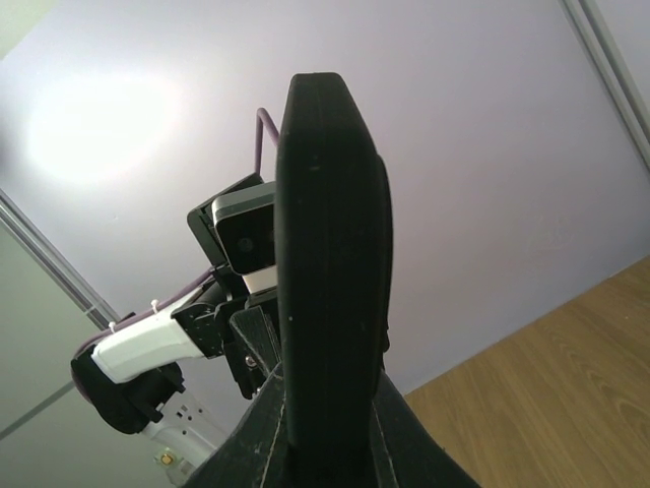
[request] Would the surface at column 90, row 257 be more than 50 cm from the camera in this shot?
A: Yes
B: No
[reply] A
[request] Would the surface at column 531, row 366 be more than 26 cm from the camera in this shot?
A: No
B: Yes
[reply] B
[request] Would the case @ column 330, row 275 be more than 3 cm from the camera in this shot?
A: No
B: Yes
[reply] B
